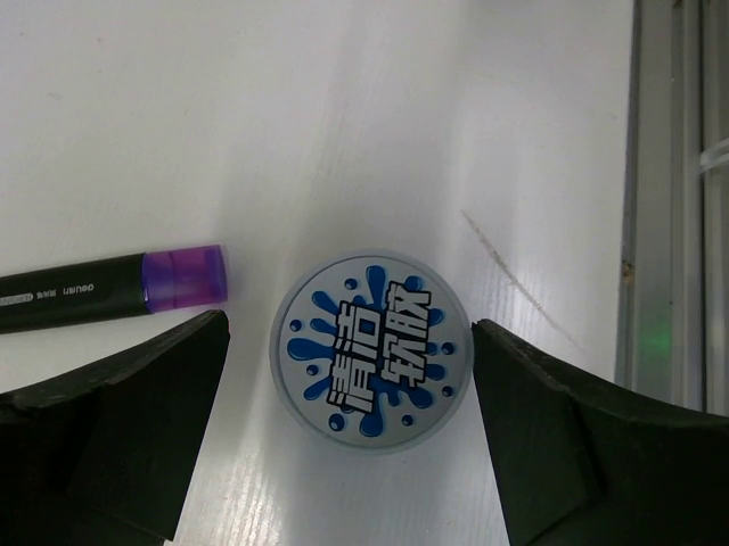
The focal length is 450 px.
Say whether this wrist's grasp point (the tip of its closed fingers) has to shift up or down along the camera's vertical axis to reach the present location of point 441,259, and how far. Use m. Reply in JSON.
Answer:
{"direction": "up", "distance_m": 0.025}

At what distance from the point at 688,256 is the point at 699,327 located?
41mm

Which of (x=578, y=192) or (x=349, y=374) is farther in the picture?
(x=578, y=192)

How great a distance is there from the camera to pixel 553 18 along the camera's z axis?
0.856 ft

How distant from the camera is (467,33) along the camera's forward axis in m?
0.252

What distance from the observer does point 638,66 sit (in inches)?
10.53

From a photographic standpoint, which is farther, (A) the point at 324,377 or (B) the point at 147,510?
(A) the point at 324,377

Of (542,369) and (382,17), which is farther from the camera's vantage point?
(382,17)

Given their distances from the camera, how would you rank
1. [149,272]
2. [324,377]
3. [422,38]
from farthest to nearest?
[422,38], [149,272], [324,377]

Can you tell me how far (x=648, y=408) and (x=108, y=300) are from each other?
0.629ft

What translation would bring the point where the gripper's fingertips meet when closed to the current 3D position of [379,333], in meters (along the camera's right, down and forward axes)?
(0.011, 0.001, -0.010)

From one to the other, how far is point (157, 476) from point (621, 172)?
25.7 cm

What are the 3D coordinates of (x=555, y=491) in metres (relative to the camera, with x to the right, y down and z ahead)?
(0.036, 0.041, 0.084)

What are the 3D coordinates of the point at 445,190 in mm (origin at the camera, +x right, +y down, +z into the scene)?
(42, -44, 229)

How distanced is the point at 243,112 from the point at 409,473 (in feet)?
0.628

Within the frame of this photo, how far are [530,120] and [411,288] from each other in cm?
15.4

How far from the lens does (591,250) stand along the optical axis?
231mm

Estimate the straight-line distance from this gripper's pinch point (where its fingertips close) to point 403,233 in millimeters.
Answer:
85

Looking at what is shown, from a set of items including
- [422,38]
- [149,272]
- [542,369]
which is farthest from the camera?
[422,38]

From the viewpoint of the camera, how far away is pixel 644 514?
2.41 inches

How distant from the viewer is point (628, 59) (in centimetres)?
26.1

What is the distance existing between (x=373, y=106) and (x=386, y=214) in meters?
0.060

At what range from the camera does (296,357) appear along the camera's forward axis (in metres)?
0.136

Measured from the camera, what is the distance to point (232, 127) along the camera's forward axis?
0.223 metres

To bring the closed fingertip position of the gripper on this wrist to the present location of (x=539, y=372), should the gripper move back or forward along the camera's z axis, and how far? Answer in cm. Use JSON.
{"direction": "back", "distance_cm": 5.3}

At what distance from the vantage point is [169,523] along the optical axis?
0.361ft

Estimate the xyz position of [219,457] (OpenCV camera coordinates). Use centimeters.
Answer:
(-6.2, 7.7, 19.0)
